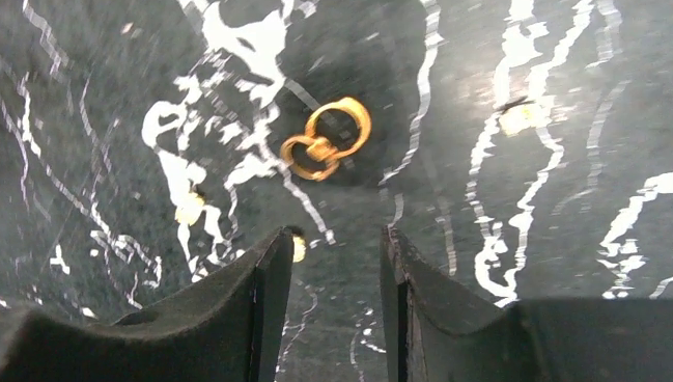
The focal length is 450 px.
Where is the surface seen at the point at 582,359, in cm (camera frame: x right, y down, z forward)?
(1.7, 1.2, 3.0)

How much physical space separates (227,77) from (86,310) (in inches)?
6.17

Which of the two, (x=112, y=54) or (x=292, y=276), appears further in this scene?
(x=292, y=276)

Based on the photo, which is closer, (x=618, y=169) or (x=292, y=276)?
(x=618, y=169)

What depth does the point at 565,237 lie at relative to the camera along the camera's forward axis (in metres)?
0.183

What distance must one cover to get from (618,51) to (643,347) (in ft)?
0.481

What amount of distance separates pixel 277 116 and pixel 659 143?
14.2cm

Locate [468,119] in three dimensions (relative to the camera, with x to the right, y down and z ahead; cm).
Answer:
(4.8, -2.6, 16.3)

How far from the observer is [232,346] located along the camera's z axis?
7.9cm

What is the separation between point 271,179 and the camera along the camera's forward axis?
18.6 centimetres

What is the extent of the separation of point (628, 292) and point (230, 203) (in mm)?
179

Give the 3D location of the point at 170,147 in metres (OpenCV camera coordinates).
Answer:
(-0.067, -0.017, 0.184)

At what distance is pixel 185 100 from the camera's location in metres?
0.172

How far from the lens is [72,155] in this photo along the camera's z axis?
19.1 cm

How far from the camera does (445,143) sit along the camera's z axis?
16.9cm

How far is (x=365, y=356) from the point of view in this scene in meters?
0.233

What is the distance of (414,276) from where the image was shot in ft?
0.315

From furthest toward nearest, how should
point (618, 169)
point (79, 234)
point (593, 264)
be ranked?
point (79, 234) → point (593, 264) → point (618, 169)

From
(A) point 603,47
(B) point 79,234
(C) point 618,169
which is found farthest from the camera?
(B) point 79,234

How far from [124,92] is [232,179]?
52 millimetres

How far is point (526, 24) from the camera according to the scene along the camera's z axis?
144 millimetres

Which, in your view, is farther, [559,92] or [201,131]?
[201,131]

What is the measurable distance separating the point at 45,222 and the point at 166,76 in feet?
0.332
